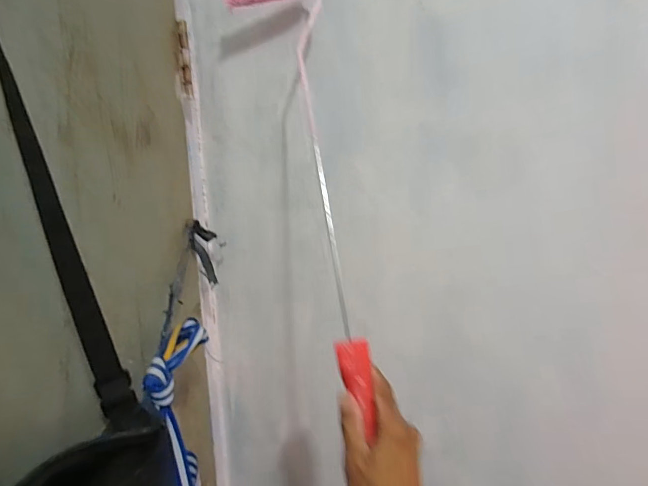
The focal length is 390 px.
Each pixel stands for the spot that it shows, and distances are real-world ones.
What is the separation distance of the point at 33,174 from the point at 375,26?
440mm

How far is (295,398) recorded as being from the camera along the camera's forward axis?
25.86 inches

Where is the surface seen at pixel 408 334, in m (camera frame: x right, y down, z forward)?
(0.136, 0.145, 0.635)

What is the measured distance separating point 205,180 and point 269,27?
242 millimetres

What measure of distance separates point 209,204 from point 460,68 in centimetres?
41.5

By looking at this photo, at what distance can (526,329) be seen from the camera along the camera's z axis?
1.938 feet

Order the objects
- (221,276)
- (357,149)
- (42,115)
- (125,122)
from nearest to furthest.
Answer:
(42,115) → (125,122) → (357,149) → (221,276)

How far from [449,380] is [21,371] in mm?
561

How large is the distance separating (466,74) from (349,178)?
0.212 metres

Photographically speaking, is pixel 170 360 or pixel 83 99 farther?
pixel 170 360

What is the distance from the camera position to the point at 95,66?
0.369 m

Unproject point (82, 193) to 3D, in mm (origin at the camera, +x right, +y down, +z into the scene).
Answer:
(-218, -45, 354)

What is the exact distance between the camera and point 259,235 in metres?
0.613

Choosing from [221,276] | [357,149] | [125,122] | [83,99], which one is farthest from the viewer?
[221,276]

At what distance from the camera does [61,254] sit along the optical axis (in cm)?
28.5

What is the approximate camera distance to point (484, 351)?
62.4cm

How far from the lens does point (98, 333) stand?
12.51 inches

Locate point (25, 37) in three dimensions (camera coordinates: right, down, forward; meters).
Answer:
(-0.225, -0.155, 0.291)

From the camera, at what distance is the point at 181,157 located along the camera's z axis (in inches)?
21.06

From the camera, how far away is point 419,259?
596mm

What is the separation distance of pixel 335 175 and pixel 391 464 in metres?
0.381

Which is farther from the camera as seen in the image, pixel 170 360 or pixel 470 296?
pixel 470 296

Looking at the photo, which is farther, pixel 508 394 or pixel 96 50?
pixel 508 394
